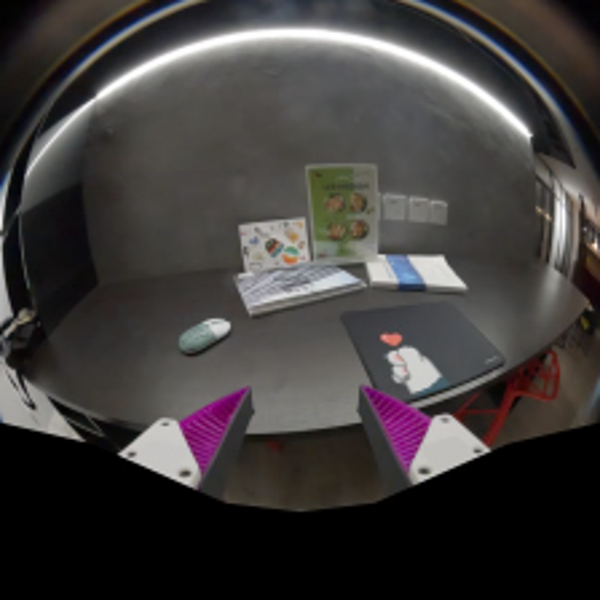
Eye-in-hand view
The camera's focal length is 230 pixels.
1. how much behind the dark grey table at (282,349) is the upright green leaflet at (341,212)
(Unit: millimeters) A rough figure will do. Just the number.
257
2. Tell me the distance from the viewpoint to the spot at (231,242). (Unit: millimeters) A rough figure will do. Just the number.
734
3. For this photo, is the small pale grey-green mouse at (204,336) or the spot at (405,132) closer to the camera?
small pale grey-green mouse at (204,336)
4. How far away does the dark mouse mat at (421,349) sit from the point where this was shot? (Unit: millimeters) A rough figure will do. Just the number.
371
